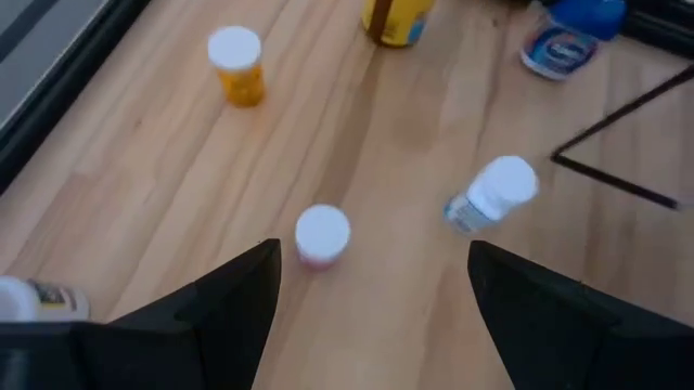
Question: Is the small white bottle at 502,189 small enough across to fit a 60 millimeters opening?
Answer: yes

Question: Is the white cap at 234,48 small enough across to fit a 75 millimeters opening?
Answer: yes

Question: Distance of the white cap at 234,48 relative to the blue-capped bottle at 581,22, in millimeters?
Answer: Around 336 millimeters, point to point.

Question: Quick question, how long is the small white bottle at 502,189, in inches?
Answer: 3.4 inches end to end.

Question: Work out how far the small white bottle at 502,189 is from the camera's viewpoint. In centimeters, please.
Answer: 26.9 centimeters or so.

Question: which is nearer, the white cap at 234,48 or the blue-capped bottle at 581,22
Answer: The white cap, I think.

